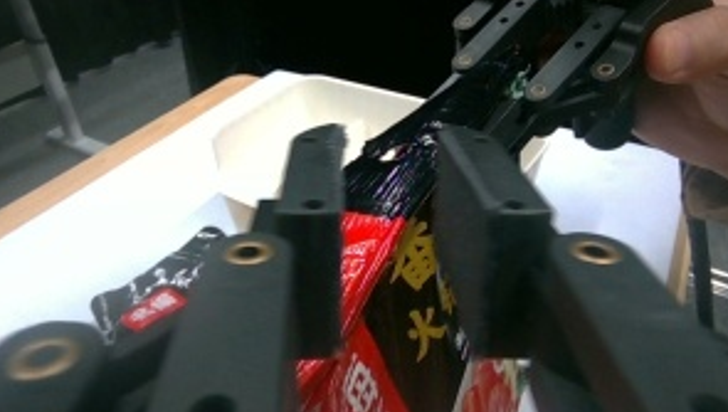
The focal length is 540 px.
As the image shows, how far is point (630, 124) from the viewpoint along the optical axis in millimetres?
267

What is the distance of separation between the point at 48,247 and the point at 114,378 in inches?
18.16

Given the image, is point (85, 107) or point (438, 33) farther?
point (85, 107)

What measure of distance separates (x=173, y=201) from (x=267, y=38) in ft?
3.777

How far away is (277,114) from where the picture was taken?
479 mm

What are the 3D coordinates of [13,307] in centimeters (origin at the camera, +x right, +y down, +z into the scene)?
(-26.6, 7.7, 40.2)

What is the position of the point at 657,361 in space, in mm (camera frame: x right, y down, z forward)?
(31, 16, 56)

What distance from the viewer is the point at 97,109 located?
6.888ft

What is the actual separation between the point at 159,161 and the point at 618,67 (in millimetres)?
485

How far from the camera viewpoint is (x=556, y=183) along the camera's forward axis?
1.639 ft

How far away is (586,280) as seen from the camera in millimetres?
71

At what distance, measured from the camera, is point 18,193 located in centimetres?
167.1

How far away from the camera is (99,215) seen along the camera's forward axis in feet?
1.607

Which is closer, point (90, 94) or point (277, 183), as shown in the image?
point (277, 183)

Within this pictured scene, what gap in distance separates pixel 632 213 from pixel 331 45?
1.078m

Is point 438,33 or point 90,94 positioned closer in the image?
point 438,33

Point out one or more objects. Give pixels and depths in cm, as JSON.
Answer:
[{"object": "pack", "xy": [413, 307], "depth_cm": 16.4}]

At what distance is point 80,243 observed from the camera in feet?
1.504
